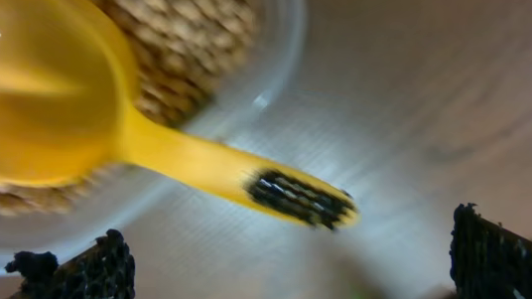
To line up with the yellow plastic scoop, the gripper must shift left.
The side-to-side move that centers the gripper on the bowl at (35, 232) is 3.7 inches left.
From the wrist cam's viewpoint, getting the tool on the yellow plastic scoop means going up.
